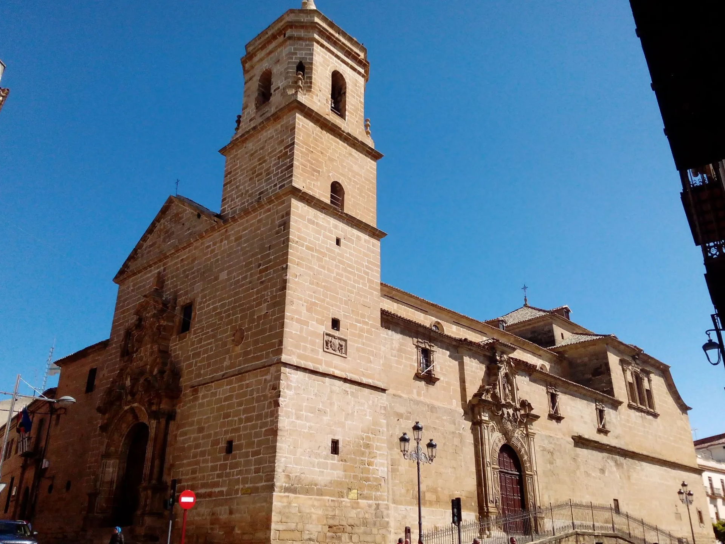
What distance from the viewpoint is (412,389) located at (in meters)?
17.4

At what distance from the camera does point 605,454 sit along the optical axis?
24.9m

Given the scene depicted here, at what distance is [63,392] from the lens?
73.3 feet

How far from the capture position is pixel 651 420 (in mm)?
29403

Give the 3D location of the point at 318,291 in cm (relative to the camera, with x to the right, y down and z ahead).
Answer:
(-114, 51, 1548)

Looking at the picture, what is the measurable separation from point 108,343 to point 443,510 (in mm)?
12209

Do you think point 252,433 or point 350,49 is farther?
point 350,49

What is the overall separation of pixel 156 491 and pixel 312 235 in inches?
303

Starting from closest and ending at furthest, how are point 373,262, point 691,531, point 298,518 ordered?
point 298,518, point 373,262, point 691,531

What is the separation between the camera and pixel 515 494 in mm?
19499

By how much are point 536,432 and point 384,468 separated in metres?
8.52

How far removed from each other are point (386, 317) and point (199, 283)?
5573 mm

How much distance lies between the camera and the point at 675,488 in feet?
93.6

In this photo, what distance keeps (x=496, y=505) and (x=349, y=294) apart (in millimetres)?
8046

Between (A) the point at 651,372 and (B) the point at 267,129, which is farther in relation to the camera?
(A) the point at 651,372

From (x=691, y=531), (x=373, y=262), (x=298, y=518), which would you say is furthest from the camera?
(x=691, y=531)

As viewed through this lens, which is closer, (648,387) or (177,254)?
(177,254)

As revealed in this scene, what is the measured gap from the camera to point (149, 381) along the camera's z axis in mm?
16830

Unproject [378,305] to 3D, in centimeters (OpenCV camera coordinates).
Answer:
(46, 96, 1708)

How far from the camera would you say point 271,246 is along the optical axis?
15.8m

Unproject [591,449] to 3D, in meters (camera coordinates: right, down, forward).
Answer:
(9.18, 7.11, 24.14)

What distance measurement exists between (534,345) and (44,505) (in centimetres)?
2056

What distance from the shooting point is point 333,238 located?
1661 centimetres
